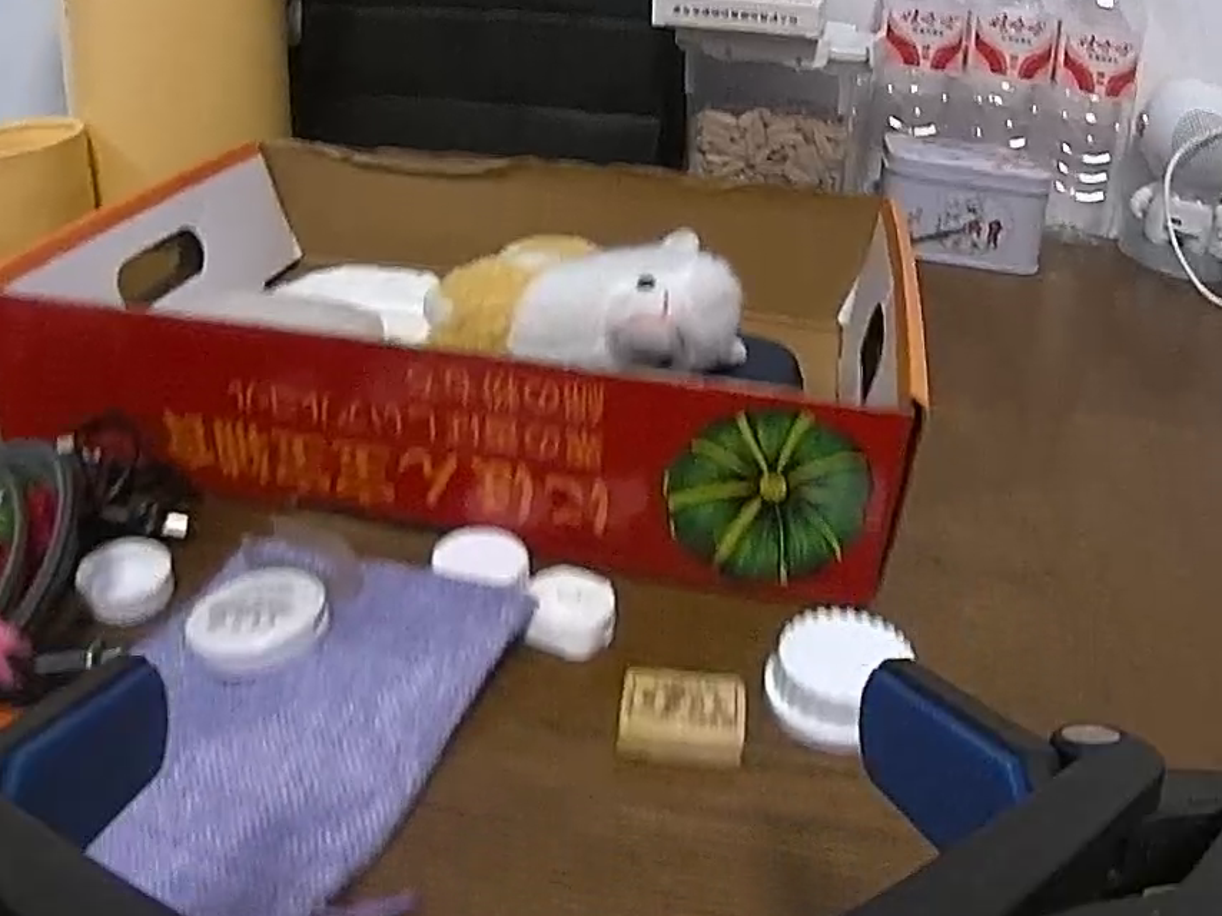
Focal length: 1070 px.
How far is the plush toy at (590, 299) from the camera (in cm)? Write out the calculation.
True span ≈ 11.6 cm
Opposite edges: (428, 299), (741, 299)
Apparent span = 741 - 428 = 313 px
Depth = focal length × true span / apparent span = 1070 × 11.6 / 313 = 39.7 cm
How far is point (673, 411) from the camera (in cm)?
29.3
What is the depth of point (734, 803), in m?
0.24
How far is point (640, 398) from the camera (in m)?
0.29
